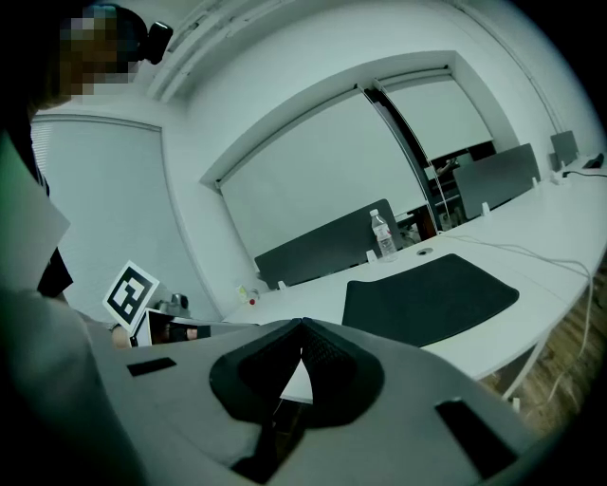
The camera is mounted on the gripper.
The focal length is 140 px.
<question>Can you tell if the spot at pixel (365, 337) is more than 4 centimetres away from the camera?</question>
<answer>yes</answer>
<question>i need the depth for the spot at pixel (263, 123)
Tell me briefly.</question>
<answer>Roughly 72.8 centimetres.</answer>
<question>Depth reading at the spot at pixel (321, 121)? Tell me briefly.</question>
<answer>Somewhere near 71.9 centimetres.</answer>
<question>Which is the far one, the spot at pixel (361, 154) or the spot at pixel (229, 339)? Answer in a sentence.</question>
<answer>The spot at pixel (361, 154) is further.</answer>
<question>Can you tell me whether the spot at pixel (367, 320) or the spot at pixel (227, 312) is closer to the camera? Tell me briefly.</question>
<answer>The spot at pixel (367, 320).</answer>
<question>Work out how far the spot at pixel (321, 121) is from the spot at pixel (367, 320). Answer in a sentence.</question>
<answer>It comes to 104.6 centimetres.</answer>
